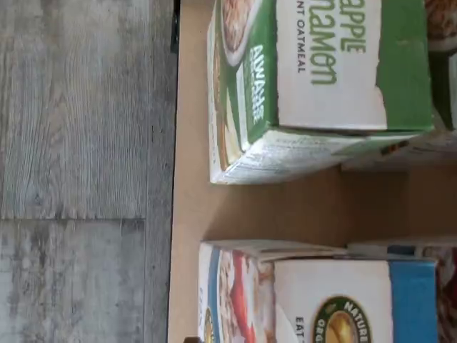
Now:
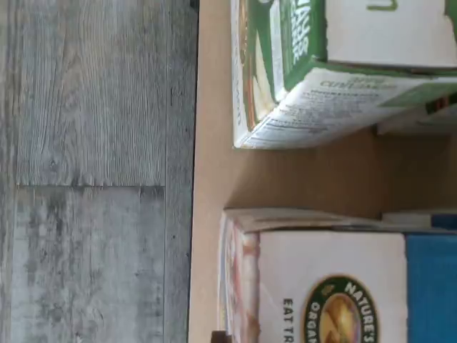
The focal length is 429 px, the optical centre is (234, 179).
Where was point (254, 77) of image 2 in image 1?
[225, 126]
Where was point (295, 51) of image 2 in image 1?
[254, 114]
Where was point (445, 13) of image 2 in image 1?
[376, 86]
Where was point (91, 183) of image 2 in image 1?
[74, 216]
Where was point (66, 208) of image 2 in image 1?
[49, 241]
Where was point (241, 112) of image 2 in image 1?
[216, 153]
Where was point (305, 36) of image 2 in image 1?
[261, 104]
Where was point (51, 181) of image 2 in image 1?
[35, 215]
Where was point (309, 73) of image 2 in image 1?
[265, 133]
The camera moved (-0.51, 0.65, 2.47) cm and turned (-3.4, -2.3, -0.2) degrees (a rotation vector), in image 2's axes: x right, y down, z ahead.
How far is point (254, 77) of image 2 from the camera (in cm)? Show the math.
Same point in image 1: (225, 126)
Lens distortion: small
With the camera's turn undone = (225, 126) rotated by (3.4, 2.3, 0.2) degrees = (242, 100)
Parallax in y = 100 - 77 = 23 px
Pixels from centre = 100 - 179 = -79 px
Depth = (focal length · move down - pixels from centre · move ahead) / parallax = (429 · 0.65 - (-79) · 2.47) / 23 = (278.85 - (-195.13)) / 23 = 473.98 / 23 = 20.6 cm
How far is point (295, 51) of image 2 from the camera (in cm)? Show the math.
Same point in image 1: (254, 114)
Lens distortion: small
With the camera's turn undone = (254, 114) rotated by (3.4, 2.3, 0.2) degrees = (272, 88)
Parallax in y = 88 - 51 = 37 px
Pixels from centre = 88 - 179 = -91 px
Depth = (focal length · move down - pixels from centre · move ahead) / parallax = (429 · 0.65 - (-91) · 2.47) / 37 = (278.85 - (-224.77)) / 37 = 503.62 / 37 = 13.6 cm
